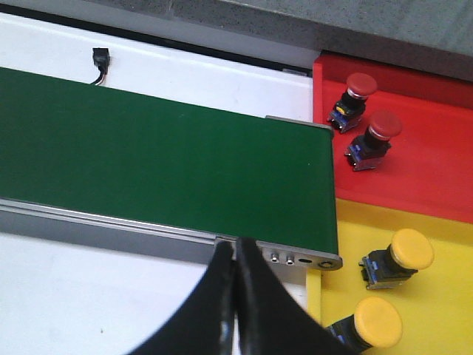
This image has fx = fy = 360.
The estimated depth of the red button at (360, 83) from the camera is 449 mm.
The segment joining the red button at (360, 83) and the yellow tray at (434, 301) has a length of 256 mm.
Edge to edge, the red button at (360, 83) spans 34 mm.
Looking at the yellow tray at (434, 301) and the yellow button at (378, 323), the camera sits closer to the yellow button.
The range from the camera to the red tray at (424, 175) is 478 mm.
